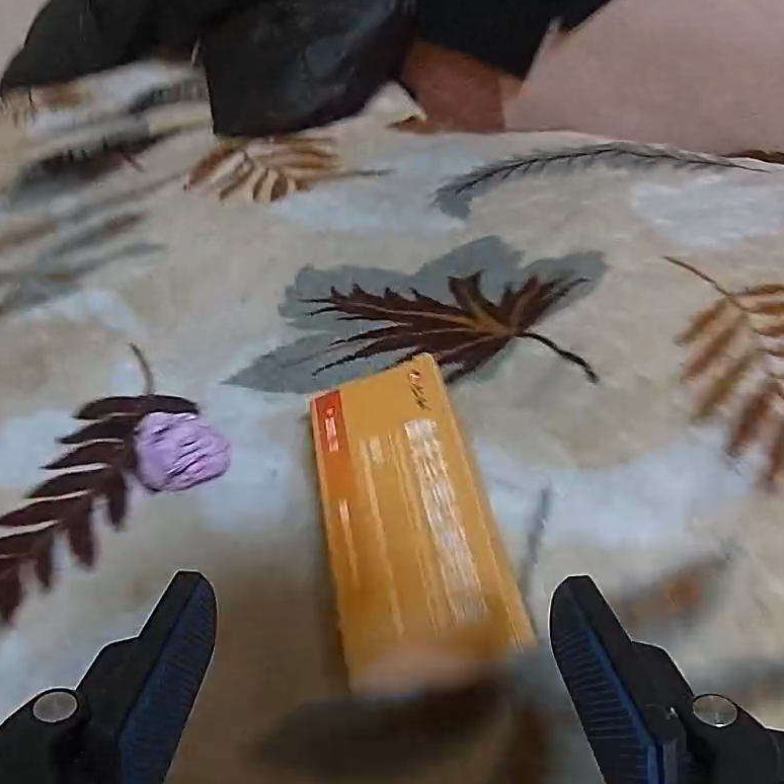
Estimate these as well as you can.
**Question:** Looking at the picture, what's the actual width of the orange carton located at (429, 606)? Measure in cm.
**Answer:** approximately 4.5 cm

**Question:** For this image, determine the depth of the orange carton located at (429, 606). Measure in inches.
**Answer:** approximately 6.0 in

